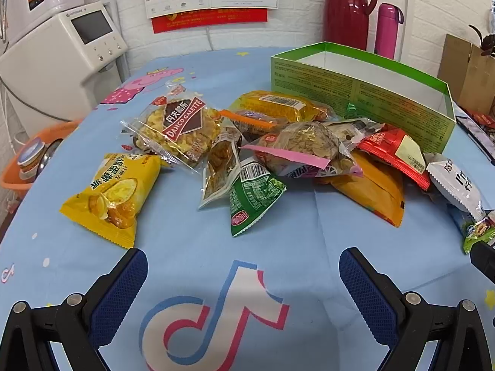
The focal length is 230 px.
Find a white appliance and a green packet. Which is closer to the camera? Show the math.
White appliance: pixel (61, 70), depth ≈ 44.1 cm
Green packet: pixel (256, 190), depth ≈ 17.8 cm
Comparison: 17.8 < 44.1
Closer to the camera: green packet
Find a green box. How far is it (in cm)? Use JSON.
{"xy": [386, 90], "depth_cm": 23.0}
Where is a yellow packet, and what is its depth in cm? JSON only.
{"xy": [107, 207], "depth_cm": 17.1}
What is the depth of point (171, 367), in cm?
11.2
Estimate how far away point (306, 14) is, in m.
0.546
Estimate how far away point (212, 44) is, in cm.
63.7
